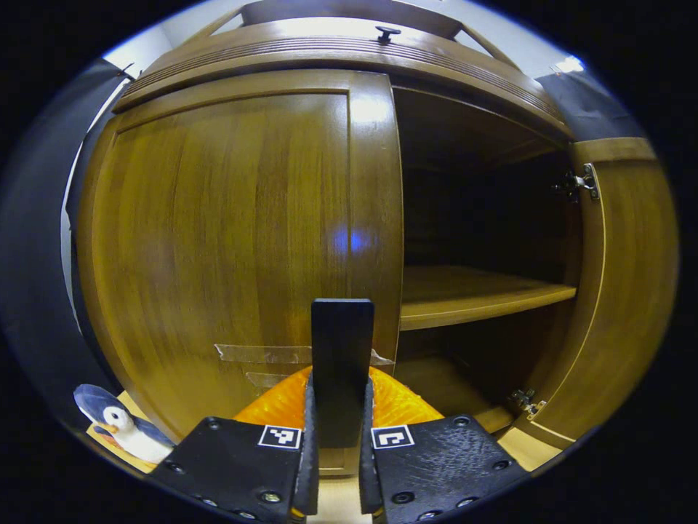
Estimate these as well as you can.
<question>Now determine: the shelf seen at <477, 295> or the dark upright handle seen at <341, 364>, which is farther from the camera? Answer in a sentence.</question>
<answer>Ranking the shelf seen at <477, 295> and the dark upright handle seen at <341, 364> by depth, the farther comes out as the shelf.</answer>
<question>Now determine: pixel <462, 343> or pixel <326, 356>, which is farther from the camera? Answer in a sentence.</question>
<answer>Ranking pixel <462, 343> and pixel <326, 356> by depth, the farther comes out as pixel <462, 343>.</answer>
<question>Now determine: pixel <387, 224> or pixel <485, 353>, which is farther from the camera? Answer in a sentence.</question>
<answer>Ranking pixel <387, 224> and pixel <485, 353> by depth, the farther comes out as pixel <485, 353>.</answer>
